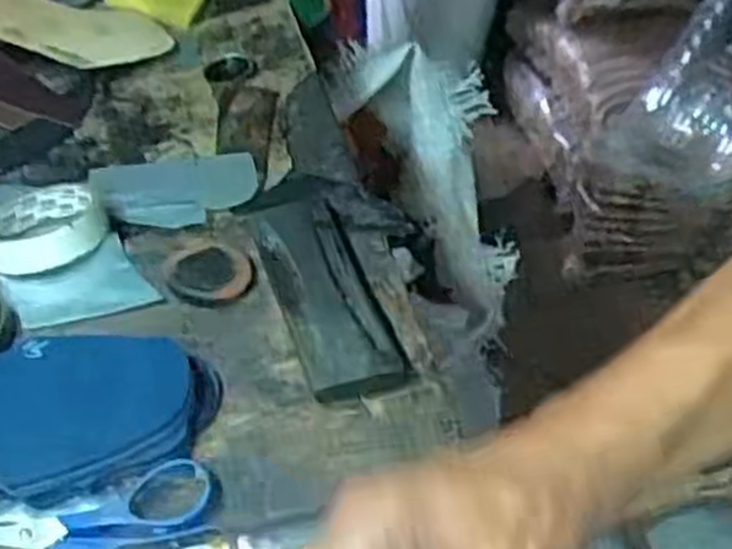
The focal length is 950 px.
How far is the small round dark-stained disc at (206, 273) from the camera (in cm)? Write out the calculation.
Edge pixels: (163, 274), (257, 274)
Actual size ≈ 5.9 cm
Size in the image = 257 - 163 = 94 px
Depth = focal length * actual size / size in the image = 950 * 5.9 / 94 = 59.6 cm
